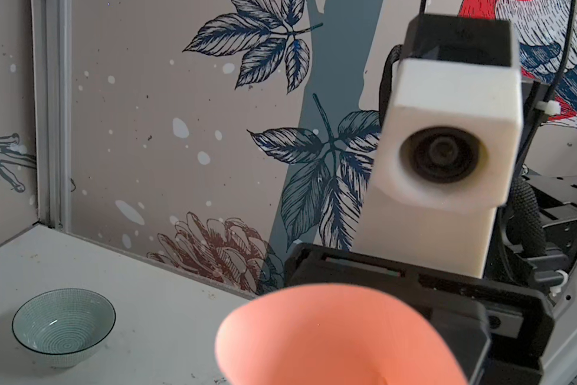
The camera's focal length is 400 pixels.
Would you mind estimating how wide the small bowl near [63, 324] is? -> Just about 4.1 inches.
Say the depth of the small bowl near [63, 324]. -> 21.5 inches.
